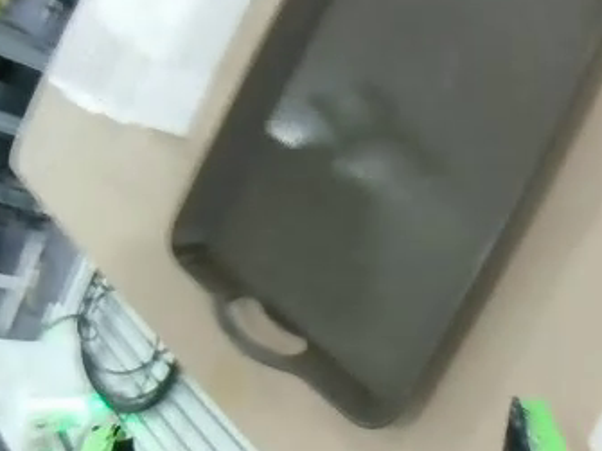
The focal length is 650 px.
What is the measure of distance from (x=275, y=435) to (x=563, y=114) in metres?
0.31

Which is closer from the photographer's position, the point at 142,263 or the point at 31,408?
the point at 142,263

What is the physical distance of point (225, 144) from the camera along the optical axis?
0.57 metres

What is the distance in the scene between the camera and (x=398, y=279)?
0.45m

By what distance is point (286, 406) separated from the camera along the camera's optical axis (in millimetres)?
486

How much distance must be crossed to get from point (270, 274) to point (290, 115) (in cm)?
13.5

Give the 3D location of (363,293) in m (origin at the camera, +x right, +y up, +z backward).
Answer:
(0.045, -0.048, -0.463)

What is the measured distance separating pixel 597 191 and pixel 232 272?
306 mm

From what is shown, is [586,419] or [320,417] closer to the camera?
[586,419]

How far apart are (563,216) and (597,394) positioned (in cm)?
11.1

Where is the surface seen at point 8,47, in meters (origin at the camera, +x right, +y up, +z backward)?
(-1.135, 0.709, -2.311)

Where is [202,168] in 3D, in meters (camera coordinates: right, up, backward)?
(-0.086, 0.051, -0.568)

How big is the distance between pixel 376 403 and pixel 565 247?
0.541 ft

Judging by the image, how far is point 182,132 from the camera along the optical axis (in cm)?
63.3

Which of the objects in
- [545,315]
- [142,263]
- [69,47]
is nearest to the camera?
[545,315]

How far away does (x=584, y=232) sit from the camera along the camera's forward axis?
37.2 cm

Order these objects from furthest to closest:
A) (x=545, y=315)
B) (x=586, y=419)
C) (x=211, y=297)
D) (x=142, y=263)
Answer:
(x=142, y=263), (x=211, y=297), (x=545, y=315), (x=586, y=419)

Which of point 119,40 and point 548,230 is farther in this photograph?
point 119,40

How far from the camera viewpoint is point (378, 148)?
483 mm

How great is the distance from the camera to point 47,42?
2923mm

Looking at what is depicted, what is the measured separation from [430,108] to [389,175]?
57 mm

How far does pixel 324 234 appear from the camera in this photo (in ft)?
1.63

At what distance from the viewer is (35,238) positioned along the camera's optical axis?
2.63 m
